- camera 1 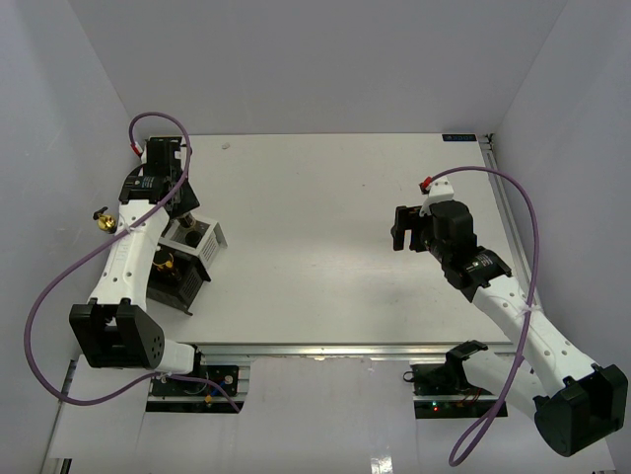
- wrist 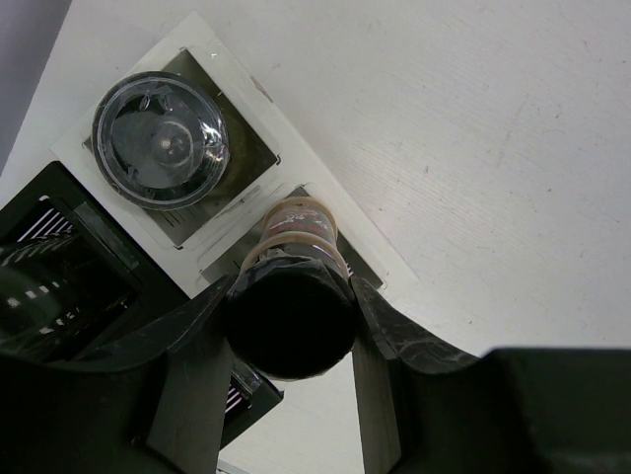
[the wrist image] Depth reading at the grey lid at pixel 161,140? It's roughly 17.8 cm from the lens.
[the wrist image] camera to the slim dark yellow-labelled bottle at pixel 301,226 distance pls 15.8 cm from the camera.
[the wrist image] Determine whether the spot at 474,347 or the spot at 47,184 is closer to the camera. The spot at 47,184 is closer to the camera.
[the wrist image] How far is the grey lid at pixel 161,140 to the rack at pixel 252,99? About 5.3 cm, straight-line.
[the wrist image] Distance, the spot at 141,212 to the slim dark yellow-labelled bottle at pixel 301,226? Somewhere around 10.2 cm.
